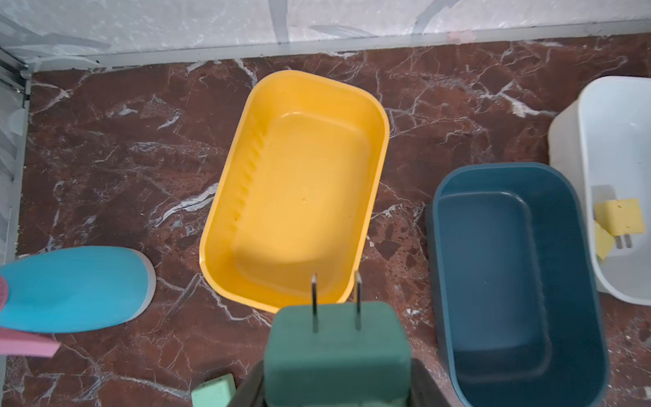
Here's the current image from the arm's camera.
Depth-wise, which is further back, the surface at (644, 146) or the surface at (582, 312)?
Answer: the surface at (644, 146)
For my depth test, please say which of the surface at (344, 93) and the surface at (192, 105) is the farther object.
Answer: the surface at (192, 105)
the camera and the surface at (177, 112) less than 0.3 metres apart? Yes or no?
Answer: no
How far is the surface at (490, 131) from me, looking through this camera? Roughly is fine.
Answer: 0.38 metres
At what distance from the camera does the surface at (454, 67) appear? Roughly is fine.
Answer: 0.40 metres
